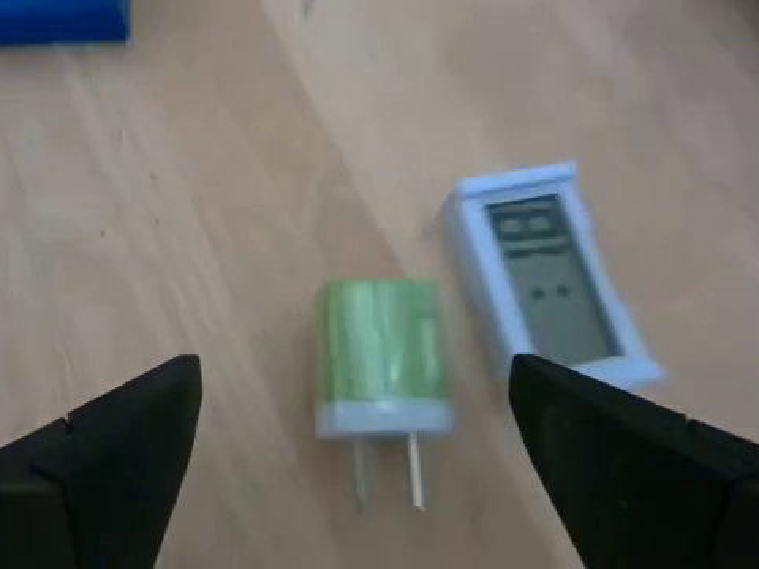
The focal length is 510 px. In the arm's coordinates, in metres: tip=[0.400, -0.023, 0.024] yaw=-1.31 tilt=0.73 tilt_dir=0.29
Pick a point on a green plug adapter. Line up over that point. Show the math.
Green plug adapter: pixel (381, 359)
Where the gripper would land: (353, 374)
Gap right in the image ≈ 0.006 m
Gap up in the image ≈ 0.003 m
Image right, in the arm's axes = (cos(yaw), sin(yaw)) = (cos(-1.31), sin(-1.31)) = (0.258, -0.966)
Image up, in the arm's axes = (-sin(yaw), cos(yaw)) = (0.966, 0.258)
Move = gap right × image right + gap up × image up = 0.006 × (0.258, -0.966) + 0.003 × (0.966, 0.258) = (0.004, -0.005) m
Goal = tip + move = (0.400, -0.023) + (0.004, -0.005) = (0.404, -0.028) m
Distance to move = √(0.004² + (-0.005)²) = 0.006 m
Lined up to begin with (within 0.02 m)? 0.006 < 0.02, so yes
